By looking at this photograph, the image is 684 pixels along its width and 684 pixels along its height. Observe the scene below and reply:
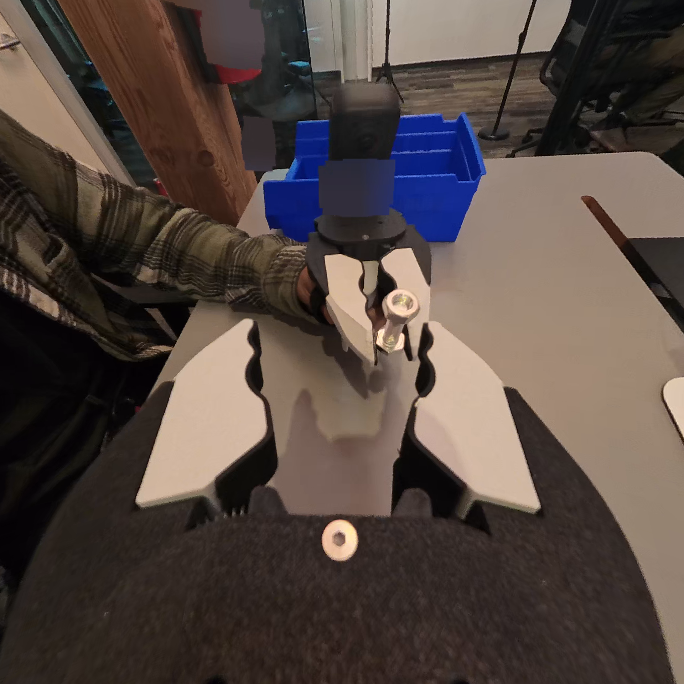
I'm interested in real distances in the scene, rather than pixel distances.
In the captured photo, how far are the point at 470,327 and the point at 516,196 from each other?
1.037 ft

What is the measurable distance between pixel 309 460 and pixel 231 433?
0.211 metres

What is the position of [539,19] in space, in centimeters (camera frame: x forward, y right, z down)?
(330.5, 227.1, -371.1)

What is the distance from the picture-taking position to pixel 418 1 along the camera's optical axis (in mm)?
3326

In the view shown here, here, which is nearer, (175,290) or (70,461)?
(70,461)

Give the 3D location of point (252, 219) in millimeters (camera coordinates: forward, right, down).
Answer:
(517, -161, -220)

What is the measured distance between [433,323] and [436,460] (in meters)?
0.067

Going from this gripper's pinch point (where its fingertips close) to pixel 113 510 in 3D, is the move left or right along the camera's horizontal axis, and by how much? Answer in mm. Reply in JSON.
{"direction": "left", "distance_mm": 45}

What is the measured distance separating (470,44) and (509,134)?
7.648 ft

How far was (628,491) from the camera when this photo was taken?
0.229 meters

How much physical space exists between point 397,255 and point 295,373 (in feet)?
0.566

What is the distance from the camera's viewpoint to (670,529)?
0.699 feet

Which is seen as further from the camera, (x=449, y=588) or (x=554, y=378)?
(x=554, y=378)

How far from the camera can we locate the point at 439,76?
11.510 ft

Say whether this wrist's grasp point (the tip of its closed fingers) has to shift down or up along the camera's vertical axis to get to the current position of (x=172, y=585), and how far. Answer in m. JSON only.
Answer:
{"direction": "down", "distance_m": 0.046}

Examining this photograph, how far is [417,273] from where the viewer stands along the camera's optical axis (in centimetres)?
20.4

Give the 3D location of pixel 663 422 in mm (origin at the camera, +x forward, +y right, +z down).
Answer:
(258, 289, 72)

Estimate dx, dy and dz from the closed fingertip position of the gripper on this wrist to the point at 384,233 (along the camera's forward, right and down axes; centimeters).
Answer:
(8.1, 3.4, -7.6)

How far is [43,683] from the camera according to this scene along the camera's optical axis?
3.7 centimetres

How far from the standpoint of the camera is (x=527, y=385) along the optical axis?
0.290m

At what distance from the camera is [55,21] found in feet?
7.573

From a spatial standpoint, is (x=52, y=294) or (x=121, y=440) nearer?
(x=121, y=440)

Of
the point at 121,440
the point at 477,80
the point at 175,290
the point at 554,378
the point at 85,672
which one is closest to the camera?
the point at 85,672

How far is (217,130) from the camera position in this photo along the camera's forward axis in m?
0.634

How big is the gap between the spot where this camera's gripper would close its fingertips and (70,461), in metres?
0.348

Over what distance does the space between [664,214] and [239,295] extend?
2.068 ft

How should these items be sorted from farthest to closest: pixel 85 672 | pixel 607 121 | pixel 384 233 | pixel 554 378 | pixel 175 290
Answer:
1. pixel 607 121
2. pixel 175 290
3. pixel 554 378
4. pixel 384 233
5. pixel 85 672
